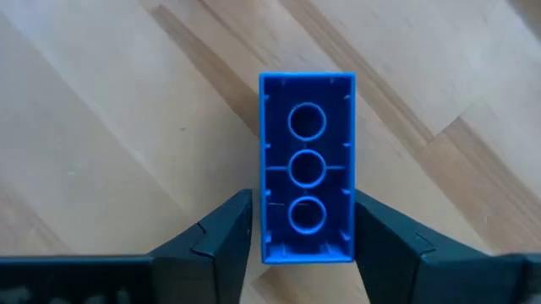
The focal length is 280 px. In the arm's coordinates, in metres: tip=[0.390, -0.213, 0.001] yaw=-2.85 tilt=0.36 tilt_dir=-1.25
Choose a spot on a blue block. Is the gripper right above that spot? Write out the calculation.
Blue block: pixel (307, 166)
Where the gripper would land: (302, 199)
Error right in the picture ≈ 0.001 m
Error up in the picture ≈ 0.013 m
Picture right, in the arm's axes = (cos(yaw), sin(yaw)) = (cos(-2.85), sin(-2.85)) = (-0.958, -0.287)
Picture up, in the arm's axes = (-sin(yaw), cos(yaw)) = (0.287, -0.958)
Move = error right × picture right + error up × picture up = 0.001 × (-0.958, -0.287) + 0.013 × (0.287, -0.958) = (0.003, -0.013) m
Goal = tip + move = (0.390, -0.213) + (0.003, -0.013) = (0.393, -0.226) m
Length of the move = √(0.003² + (-0.013)²) = 0.013 m
Lined up (within 0.02 m)? 0.013 < 0.02, so yes
